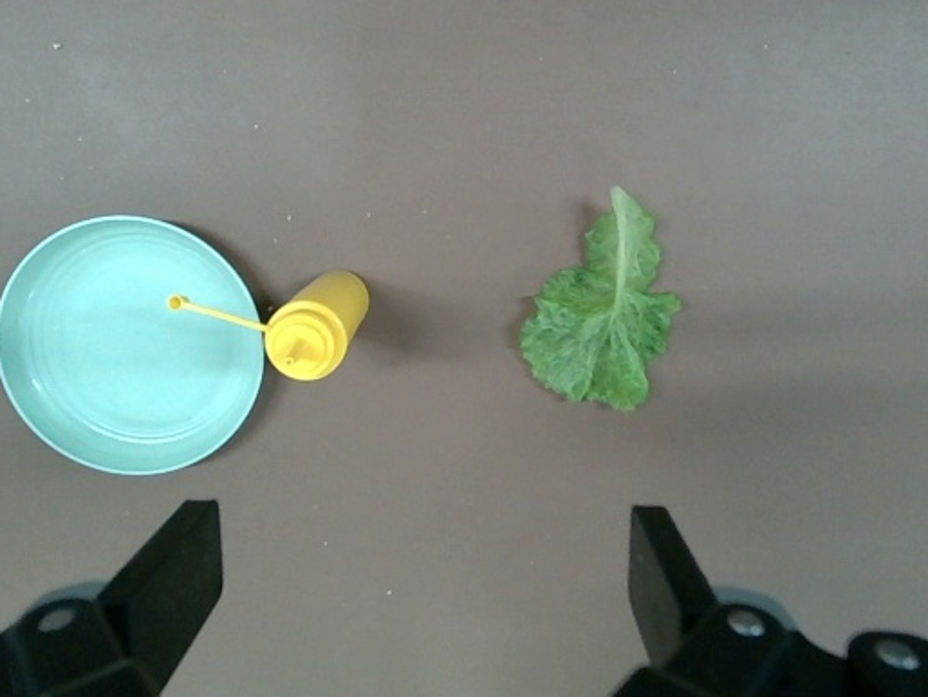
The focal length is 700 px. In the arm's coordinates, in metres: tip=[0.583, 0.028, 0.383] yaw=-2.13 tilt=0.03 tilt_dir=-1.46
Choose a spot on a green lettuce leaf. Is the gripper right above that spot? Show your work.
Green lettuce leaf: at (600, 325)
Spot straight below the gripper: (446, 296)
Gap right in the image ≈ 0.116 m
Gap up in the image ≈ -0.022 m
Image right, in the arm's axes = (cos(yaw), sin(yaw)) = (cos(-2.13), sin(-2.13)) = (-0.531, -0.848)
Image up, in the arm's axes = (-sin(yaw), cos(yaw)) = (0.848, -0.531)
Move = gap right · image right + gap up · image up = 0.116 · (-0.531, -0.848) + (-0.022) · (0.848, -0.531) = (-0.080, -0.087) m
Target = tip + move = (0.583, 0.028) + (-0.080, -0.087) = (0.503, -0.059) m
Length of the move = √((-0.080)² + (-0.087)²) = 0.118 m
Lined up (within 0.02 m)? 0.118 ≥ 0.02, so no
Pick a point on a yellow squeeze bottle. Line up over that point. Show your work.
Yellow squeeze bottle: at (311, 331)
Spot straight below the gripper: (446, 296)
Gap right in the image ≈ -0.076 m
Gap up in the image ≈ 0.002 m
Image right, in the arm's axes = (cos(yaw), sin(yaw)) = (cos(-2.13), sin(-2.13)) = (-0.531, -0.848)
Image up, in the arm's axes = (-sin(yaw), cos(yaw)) = (0.848, -0.531)
Move = gap right · image right + gap up · image up = -0.076 · (-0.531, -0.848) + 0.002 · (0.848, -0.531) = (0.042, 0.063) m
Target = tip + move = (0.583, 0.028) + (0.042, 0.063) = (0.625, 0.091) m
Length of the move = √(0.042² + 0.063²) = 0.076 m
Lined up to begin with (within 0.02 m)? 0.076 ≥ 0.02, so no
